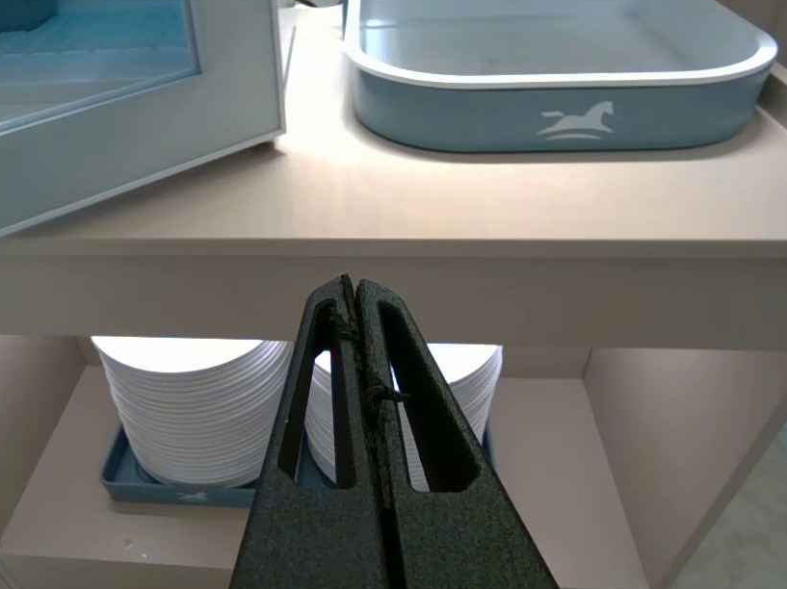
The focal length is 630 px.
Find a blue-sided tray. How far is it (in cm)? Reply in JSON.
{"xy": [549, 91], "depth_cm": 46.1}
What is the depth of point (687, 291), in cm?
43.1
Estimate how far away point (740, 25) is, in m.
0.528
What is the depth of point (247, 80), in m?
0.463
